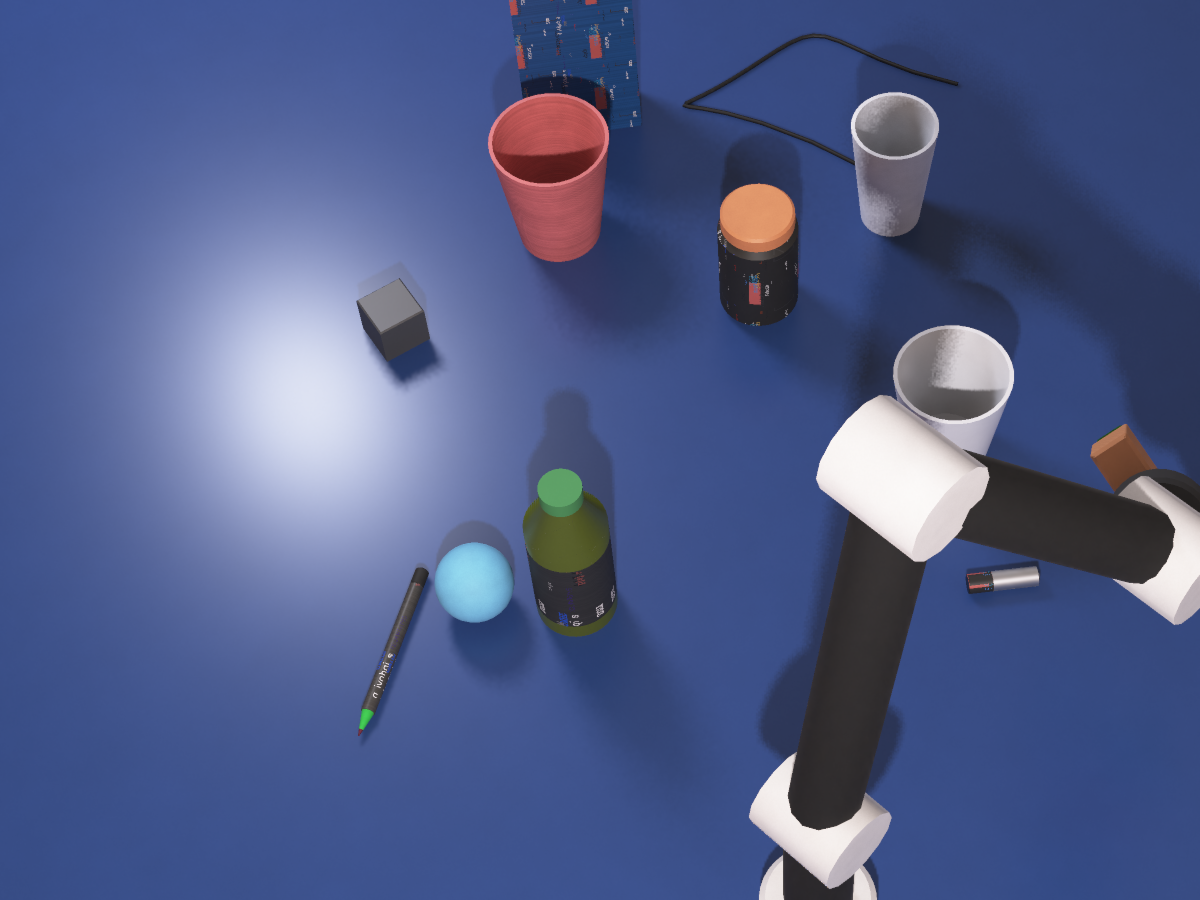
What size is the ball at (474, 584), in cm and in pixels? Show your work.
Actual size: about 5.5 cm
Endpoints: (474, 543), (474, 622)
Size in pixels = 622 - 543 = 79 px
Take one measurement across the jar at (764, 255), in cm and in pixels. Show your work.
Actual size: about 5.9 cm
Endpoints: (718, 255), (797, 255)
Size in pixels = 797 - 718 = 79 px
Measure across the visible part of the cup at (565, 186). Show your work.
Actual size: about 12.8 cm
Endpoints: (532, 96), (588, 249)
Size in pixels = sqrt((588 - 532)^2 + (249 - 96)^2) = 163 px
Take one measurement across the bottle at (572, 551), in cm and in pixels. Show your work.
Actual size: about 5.7 cm
Endpoints: (528, 558), (611, 546)
Size in pixels = sqrt((611 - 528)^2 + (558 - 546)^2) = 84 px
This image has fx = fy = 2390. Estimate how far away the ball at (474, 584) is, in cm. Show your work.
Depth = focal length * actual size / size in pixels = 2390 * 5.5 / 79 = 166.4 cm
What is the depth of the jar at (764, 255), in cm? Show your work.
Depth = focal length * actual size / size in pixels = 2390 * 5.9 / 79 = 178.5 cm
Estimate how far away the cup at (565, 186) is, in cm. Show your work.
Depth = focal length * actual size / size in pixels = 2390 * 12.8 / 163 = 187.7 cm
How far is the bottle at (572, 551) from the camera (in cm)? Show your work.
Depth = focal length * actual size / size in pixels = 2390 * 5.7 / 84 = 162.2 cm
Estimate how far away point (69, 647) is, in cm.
172.5
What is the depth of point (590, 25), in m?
1.848
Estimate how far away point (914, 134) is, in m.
1.839
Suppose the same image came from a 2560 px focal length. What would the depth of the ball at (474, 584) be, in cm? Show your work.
Depth = focal length * actual size / size in pixels = 2560 * 5.5 / 79 = 178.2 cm
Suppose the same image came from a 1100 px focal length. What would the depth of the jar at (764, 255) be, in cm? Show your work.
Depth = focal length * actual size / size in pixels = 1100 * 5.9 / 79 = 82.2 cm
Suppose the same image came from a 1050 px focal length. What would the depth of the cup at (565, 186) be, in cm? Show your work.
Depth = focal length * actual size / size in pixels = 1050 * 12.8 / 163 = 82.5 cm
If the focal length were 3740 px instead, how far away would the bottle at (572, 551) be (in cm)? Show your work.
Depth = focal length * actual size / size in pixels = 3740 * 5.7 / 84 = 253.8 cm
